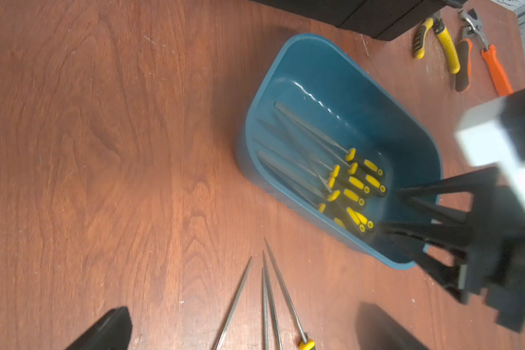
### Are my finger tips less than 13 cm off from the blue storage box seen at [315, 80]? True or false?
false

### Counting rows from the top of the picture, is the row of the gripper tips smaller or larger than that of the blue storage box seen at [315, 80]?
larger

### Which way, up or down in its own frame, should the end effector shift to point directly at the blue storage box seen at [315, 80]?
up

